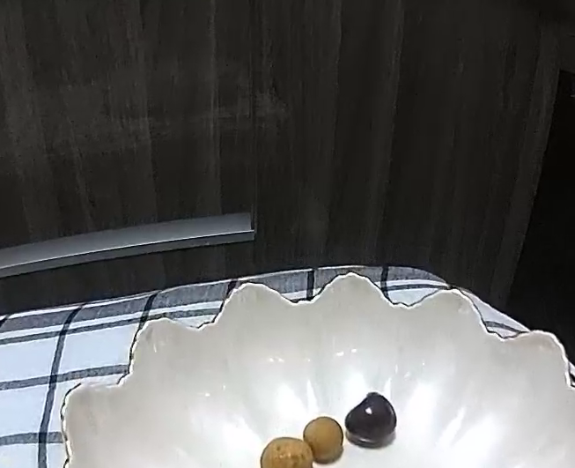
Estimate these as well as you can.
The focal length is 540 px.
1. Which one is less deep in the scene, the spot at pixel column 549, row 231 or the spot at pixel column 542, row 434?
the spot at pixel column 542, row 434
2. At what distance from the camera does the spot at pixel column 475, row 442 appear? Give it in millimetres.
278 millimetres
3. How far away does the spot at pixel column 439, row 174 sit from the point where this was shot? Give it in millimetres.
725 millimetres
